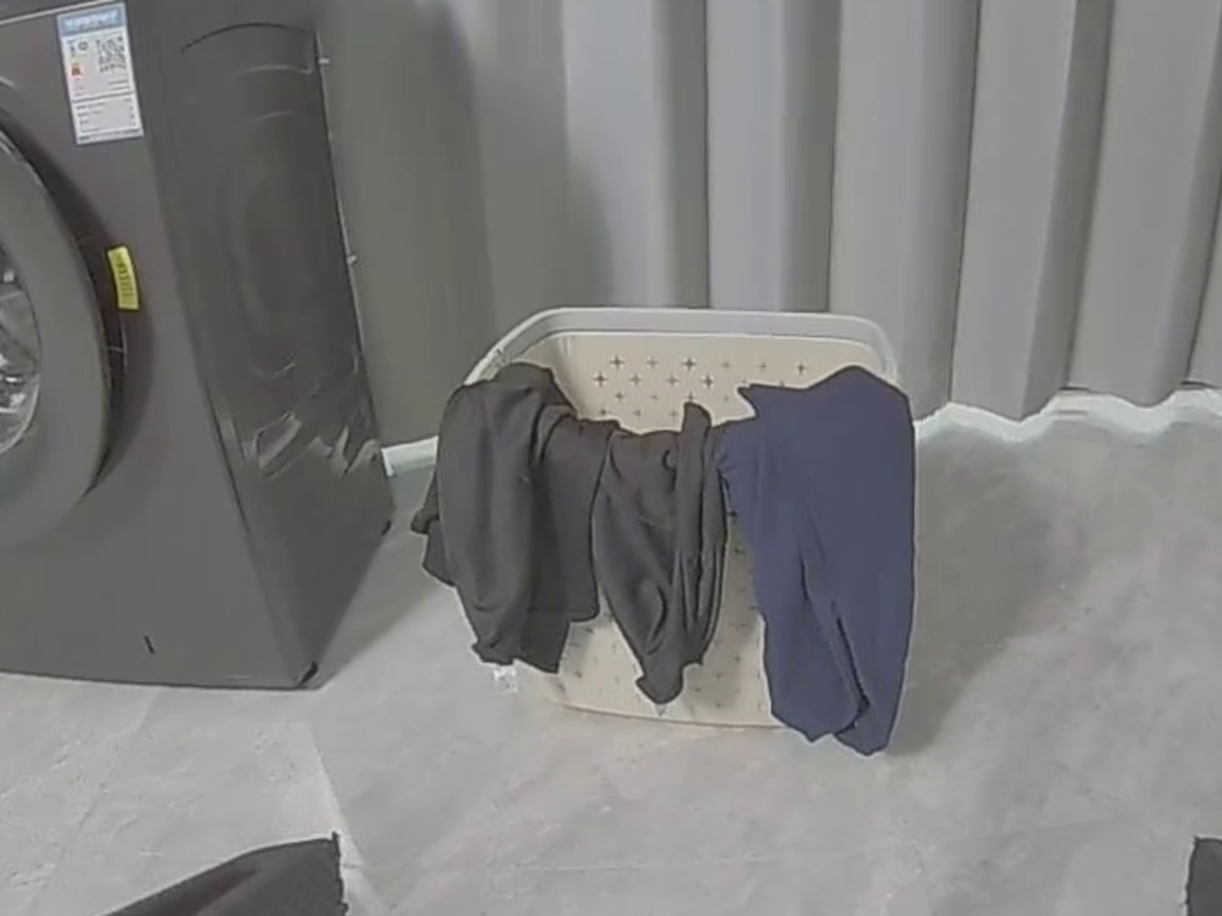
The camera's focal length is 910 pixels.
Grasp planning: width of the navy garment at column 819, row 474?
Around 5.0 inches across.
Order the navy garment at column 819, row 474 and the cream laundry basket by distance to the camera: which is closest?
It looks like the navy garment is nearer.
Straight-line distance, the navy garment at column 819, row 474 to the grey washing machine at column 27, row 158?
Just about 27.2 inches.
